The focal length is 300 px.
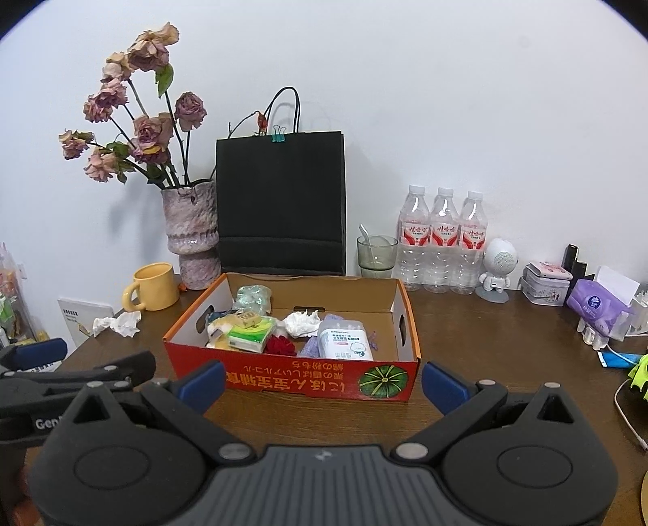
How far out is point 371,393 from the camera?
0.357 meters

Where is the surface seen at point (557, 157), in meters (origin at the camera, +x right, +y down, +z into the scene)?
(0.539, -0.311, 0.492)

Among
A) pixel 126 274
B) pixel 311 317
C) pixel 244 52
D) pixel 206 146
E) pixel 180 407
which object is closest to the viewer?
pixel 180 407

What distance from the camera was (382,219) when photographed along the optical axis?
64.2cm

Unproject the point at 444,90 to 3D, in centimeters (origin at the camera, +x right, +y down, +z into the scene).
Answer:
(24.9, -41.9, 48.9)

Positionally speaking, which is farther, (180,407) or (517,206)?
(517,206)

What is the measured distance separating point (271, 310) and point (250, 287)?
0.241 ft

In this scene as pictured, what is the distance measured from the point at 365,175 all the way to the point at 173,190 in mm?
408

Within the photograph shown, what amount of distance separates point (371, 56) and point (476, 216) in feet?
1.326

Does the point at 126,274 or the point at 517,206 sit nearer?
the point at 517,206

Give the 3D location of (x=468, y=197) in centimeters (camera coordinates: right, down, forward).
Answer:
(30.0, -19.7, 56.0)

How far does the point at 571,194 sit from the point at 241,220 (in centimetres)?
77.1

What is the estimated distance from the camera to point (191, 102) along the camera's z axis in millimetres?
420

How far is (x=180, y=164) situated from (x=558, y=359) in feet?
3.028

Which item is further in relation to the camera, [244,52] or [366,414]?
[244,52]

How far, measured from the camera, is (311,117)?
564 millimetres

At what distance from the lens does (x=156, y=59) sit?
291mm

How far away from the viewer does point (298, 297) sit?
56.6 cm

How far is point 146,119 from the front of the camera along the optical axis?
400 mm

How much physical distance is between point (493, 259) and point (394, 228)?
0.230 metres

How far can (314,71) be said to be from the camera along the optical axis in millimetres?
513

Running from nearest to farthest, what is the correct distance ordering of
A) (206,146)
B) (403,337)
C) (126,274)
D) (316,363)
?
(316,363), (403,337), (206,146), (126,274)

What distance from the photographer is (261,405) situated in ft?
1.177
